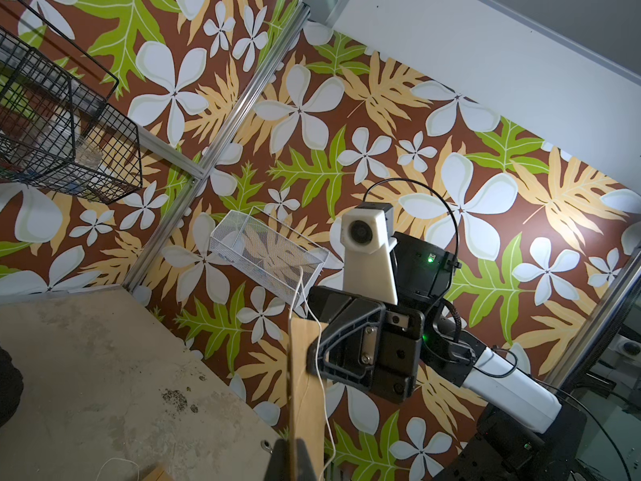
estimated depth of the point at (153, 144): 53 cm.
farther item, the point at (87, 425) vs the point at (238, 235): The point at (238, 235).
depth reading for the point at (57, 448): 32 cm.
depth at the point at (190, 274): 75 cm.
